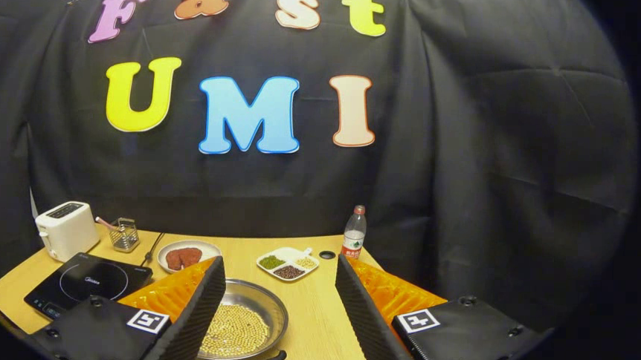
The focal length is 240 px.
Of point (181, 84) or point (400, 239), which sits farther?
point (400, 239)

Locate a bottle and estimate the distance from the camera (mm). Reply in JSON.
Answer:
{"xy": [354, 233], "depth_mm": 661}

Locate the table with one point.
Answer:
(318, 341)

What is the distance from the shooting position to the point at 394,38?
81.7 cm

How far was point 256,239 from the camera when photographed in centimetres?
85.7

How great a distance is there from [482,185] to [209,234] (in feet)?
3.316

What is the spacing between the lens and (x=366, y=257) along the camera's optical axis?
0.746 m

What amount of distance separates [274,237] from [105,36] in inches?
49.48

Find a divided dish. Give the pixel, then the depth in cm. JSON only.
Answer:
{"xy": [288, 264], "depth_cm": 67.5}

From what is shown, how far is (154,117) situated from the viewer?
0.682 m

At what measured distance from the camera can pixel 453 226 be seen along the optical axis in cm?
74.7

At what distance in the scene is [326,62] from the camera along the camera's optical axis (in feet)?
2.566

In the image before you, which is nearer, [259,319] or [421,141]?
[259,319]

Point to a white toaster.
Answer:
[67, 228]

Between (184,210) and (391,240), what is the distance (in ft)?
2.821

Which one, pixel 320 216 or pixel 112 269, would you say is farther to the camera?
pixel 320 216

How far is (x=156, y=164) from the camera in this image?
72.8 centimetres

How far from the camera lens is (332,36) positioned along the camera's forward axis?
0.759 m

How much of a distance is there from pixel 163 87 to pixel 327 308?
0.952 metres

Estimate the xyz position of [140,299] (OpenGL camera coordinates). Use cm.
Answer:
(-7.6, -6.5, -7.1)

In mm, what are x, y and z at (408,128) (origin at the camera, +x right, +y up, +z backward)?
(355, 220, -881)

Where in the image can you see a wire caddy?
(123, 234)
